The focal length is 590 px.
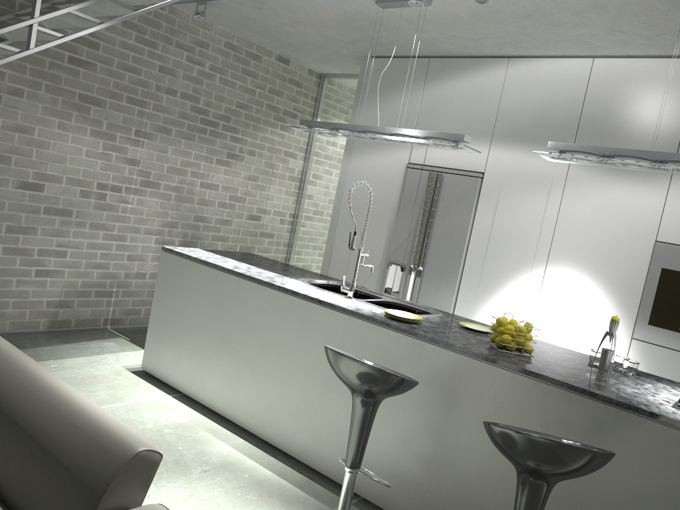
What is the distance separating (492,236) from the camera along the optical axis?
15.8ft

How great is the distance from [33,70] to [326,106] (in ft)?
10.6

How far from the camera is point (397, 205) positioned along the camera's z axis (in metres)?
5.41

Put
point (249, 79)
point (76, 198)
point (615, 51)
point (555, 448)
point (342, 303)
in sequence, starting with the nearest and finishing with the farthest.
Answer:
point (555, 448), point (342, 303), point (615, 51), point (76, 198), point (249, 79)

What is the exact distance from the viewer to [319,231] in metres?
6.83

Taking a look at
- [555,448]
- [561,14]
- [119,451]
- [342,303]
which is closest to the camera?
[119,451]

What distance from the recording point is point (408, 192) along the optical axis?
5.30 metres

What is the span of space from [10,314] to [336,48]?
371 cm

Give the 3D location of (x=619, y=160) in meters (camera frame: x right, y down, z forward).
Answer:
(1.42, -0.48, 3.00)

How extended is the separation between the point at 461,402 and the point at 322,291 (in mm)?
1222

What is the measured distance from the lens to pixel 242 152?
6263 mm

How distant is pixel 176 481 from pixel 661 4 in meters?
3.71

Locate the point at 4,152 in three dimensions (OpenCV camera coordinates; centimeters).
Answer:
(-255, -78, 448)

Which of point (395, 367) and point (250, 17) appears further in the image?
point (250, 17)

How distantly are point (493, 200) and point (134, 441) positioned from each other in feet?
12.2

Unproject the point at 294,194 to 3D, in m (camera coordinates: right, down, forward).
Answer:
(-0.54, -0.72, 7.00)

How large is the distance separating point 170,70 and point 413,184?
8.07 feet

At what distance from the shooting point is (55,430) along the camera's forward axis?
6.35 feet

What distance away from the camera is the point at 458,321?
363 centimetres

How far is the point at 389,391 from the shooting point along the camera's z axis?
8.30 feet

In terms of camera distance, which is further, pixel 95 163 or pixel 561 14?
pixel 95 163

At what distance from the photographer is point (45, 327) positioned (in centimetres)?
500
